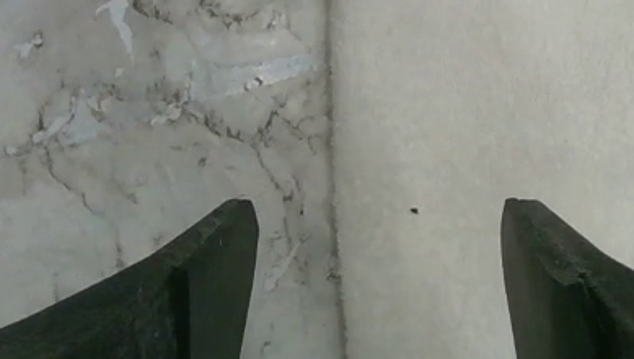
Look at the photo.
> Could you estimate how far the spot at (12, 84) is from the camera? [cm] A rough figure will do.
About 21 cm.
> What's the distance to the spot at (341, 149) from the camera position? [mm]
About 213 mm.
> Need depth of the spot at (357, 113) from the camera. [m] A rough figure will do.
About 0.21 m.
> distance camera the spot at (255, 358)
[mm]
About 212 mm.
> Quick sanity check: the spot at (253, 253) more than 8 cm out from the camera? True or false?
True.
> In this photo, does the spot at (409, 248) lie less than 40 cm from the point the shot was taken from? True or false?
True.
